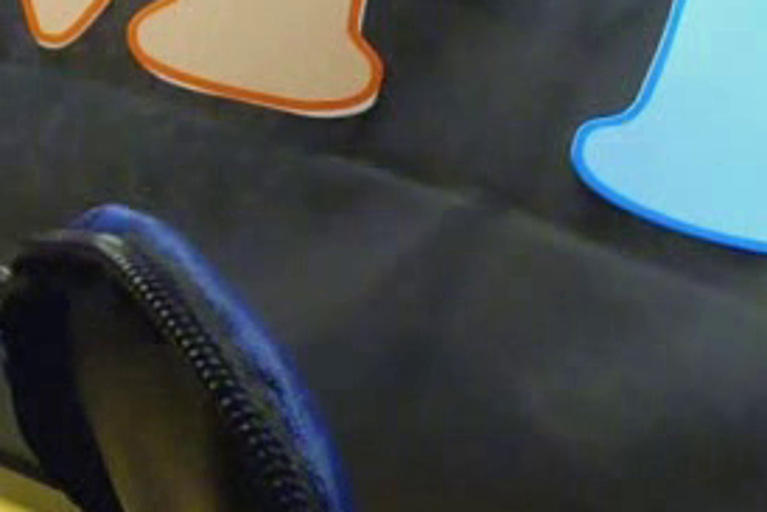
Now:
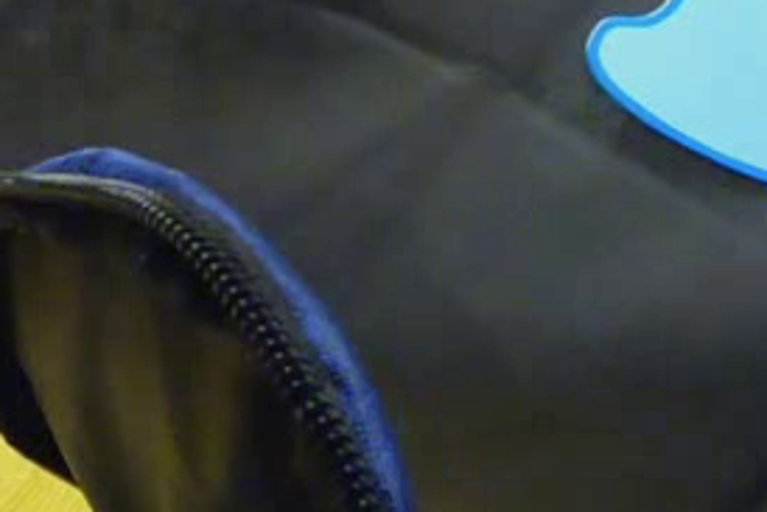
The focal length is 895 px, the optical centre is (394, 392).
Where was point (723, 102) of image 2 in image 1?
[714, 183]
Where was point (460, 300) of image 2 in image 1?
[501, 409]
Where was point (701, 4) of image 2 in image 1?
[672, 91]
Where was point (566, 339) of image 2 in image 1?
[610, 435]
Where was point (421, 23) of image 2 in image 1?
[415, 156]
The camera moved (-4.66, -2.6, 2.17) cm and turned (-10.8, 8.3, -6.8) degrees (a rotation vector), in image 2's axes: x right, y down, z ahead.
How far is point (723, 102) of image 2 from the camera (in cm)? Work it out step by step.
Match in image 1: (714, 183)
Lens distortion: too large to triangulate
Depth ≈ 45.2 cm
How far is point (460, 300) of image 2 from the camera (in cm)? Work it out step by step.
Match in image 1: (501, 409)
Lens distortion: too large to triangulate
Depth ≈ 50.7 cm
